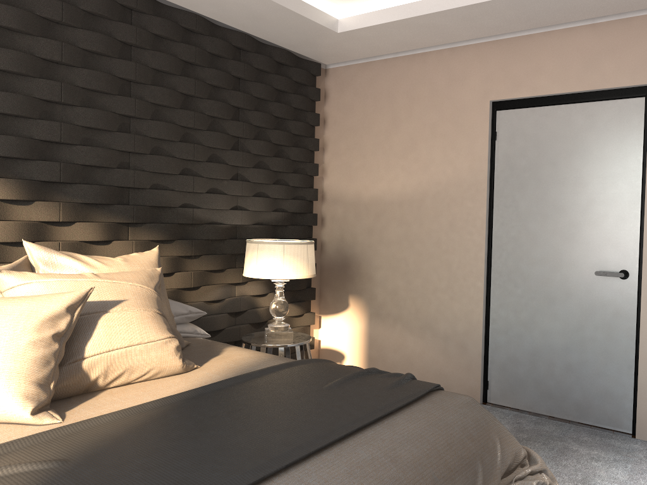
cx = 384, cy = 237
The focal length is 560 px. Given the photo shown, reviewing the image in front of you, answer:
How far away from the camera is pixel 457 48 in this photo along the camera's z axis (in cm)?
394

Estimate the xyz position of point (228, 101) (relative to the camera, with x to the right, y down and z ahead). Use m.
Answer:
(-1.04, -0.90, 3.69)

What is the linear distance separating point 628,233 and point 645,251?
6.1 inches

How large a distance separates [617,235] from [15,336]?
308cm

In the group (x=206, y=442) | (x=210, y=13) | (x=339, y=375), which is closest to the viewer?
(x=206, y=442)

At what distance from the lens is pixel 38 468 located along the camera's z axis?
1.32 meters

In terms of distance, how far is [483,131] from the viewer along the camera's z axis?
12.6 feet

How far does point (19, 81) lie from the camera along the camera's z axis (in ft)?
8.67

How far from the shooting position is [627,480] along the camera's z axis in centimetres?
275

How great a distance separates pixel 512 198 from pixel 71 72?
270 cm

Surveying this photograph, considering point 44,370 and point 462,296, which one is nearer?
point 44,370

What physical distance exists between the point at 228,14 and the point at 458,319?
252cm

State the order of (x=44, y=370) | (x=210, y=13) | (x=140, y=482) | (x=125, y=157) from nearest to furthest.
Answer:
(x=140, y=482) < (x=44, y=370) < (x=125, y=157) < (x=210, y=13)

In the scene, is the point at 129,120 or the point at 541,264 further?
the point at 541,264

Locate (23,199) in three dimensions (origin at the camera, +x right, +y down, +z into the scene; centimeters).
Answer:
(-172, -18, 264)

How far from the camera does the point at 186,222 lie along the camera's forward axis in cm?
343

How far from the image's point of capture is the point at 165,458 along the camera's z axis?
4.60 ft

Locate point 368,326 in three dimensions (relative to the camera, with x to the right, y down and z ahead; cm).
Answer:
(-13, 71, 439)

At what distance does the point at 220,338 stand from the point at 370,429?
224cm

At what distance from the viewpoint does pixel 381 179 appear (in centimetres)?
431

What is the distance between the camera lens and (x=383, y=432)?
1731 millimetres

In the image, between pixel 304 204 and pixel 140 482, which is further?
pixel 304 204

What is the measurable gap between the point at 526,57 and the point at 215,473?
320 centimetres
